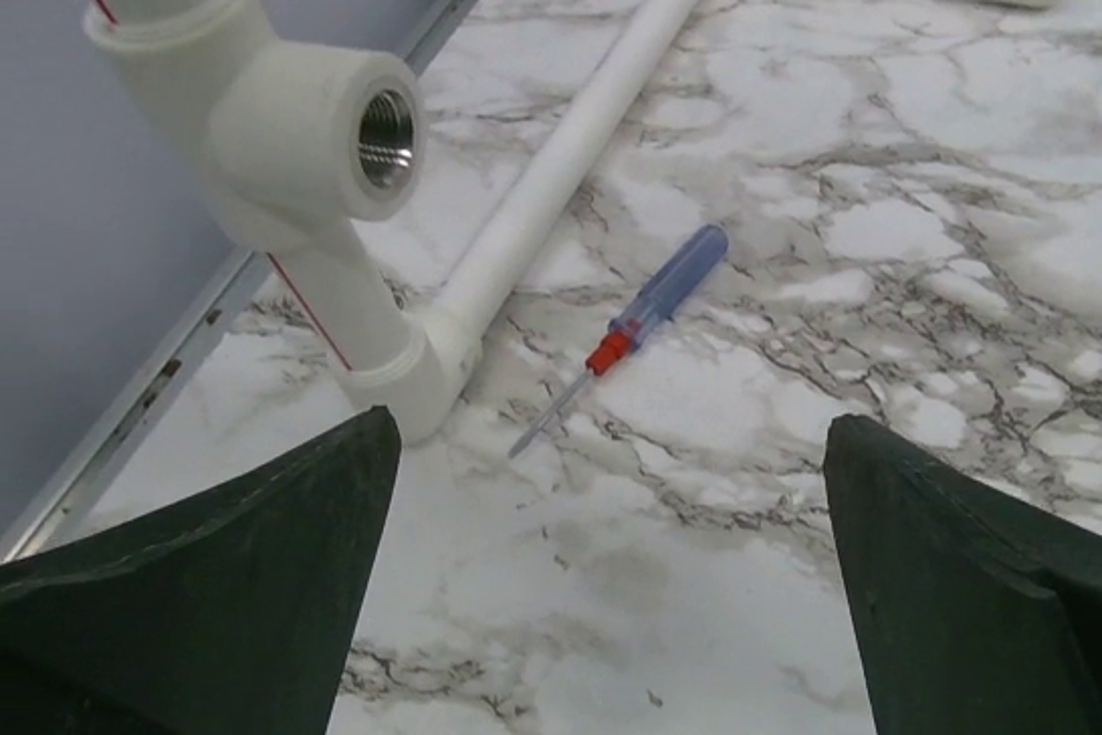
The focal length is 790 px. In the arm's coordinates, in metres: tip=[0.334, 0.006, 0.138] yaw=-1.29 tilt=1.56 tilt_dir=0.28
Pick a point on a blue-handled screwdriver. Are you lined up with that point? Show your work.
Blue-handled screwdriver: pixel (646, 311)
Spot straight below the gripper: (646, 650)
Gap right in the picture ≈ 0.000 m
Gap up in the picture ≈ 0.128 m
Picture right, in the arm's axes = (cos(yaw), sin(yaw)) = (cos(-1.29), sin(-1.29)) = (0.277, -0.961)
Picture up, in the arm's axes = (-sin(yaw), cos(yaw)) = (0.961, 0.277)
Move = gap right · picture right + gap up · picture up = 0.000 · (0.277, -0.961) + 0.128 · (0.961, 0.277) = (0.123, 0.035) m
New position = tip + move = (0.334, 0.006) + (0.123, 0.035) = (0.457, 0.041) m
Length of the move = √(0.123² + 0.035²) = 0.128 m
Lined up (within 0.02 m)? 0.128 ≥ 0.02, so no
